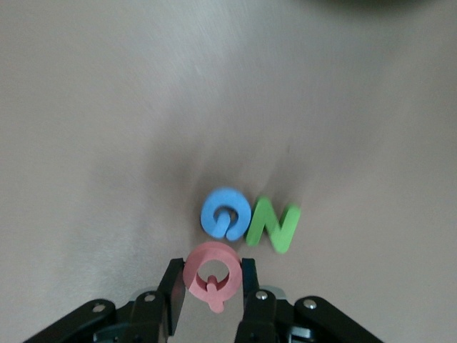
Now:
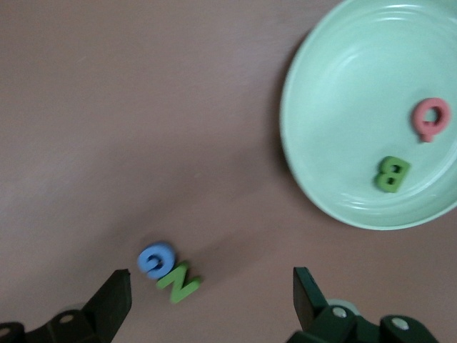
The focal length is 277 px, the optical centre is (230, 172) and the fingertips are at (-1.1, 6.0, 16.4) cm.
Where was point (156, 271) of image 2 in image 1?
[234, 227]
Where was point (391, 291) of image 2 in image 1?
out of view
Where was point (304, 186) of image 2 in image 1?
out of view
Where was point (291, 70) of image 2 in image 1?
out of view
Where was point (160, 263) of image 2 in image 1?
[233, 214]
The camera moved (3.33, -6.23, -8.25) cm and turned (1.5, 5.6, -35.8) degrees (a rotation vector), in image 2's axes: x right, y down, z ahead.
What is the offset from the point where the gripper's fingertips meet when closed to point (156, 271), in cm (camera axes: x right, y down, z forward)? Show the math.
In image 1: (234, 227)
Lens distortion: small
Corrected for the turn = (234, 227) rotated by (-1.5, -5.6, 35.8) degrees = (173, 218)
Parallax in y = 218 - 271 = -53 px
Pixels from centre = 218 - 172 = 46 px
Depth = (focal length * move down - pixels from centre * move ahead) / parallax = (277 * (-6.23) - 46 * (-8.25)) / (-53) = (-1725.71 - (-379.5)) / (-53) = -1346.21 / (-53) = 25.4 cm
Right of the camera = (x - centre x) * depth / focal length = (156 - 230) * 25.4 / 277 = -6.8 cm
Down from the camera = (y - centre y) * depth / focal length = (271 - 172) * 25.4 / 277 = 9.1 cm
From the fingertips = (right, down, depth) - fingertips = (-6.8, 9.1, 25.4) - (-1.1, 6.0, 16.4) = (-5.7, 3.1, 9.0) cm
Between the fingers? no
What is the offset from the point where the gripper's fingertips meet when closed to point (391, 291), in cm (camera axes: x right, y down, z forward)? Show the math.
In image 1: out of view, so can't triangulate
Depth by eye: about 28.5 cm
Right of the camera: about 16.8 cm
Down from the camera: about 12.4 cm
From the fingertips = (right, down, depth) - fingertips = (16.8, 12.4, 28.5) - (-1.1, 6.0, 16.4) = (17.9, 6.4, 12.1) cm
Between the fingers? no
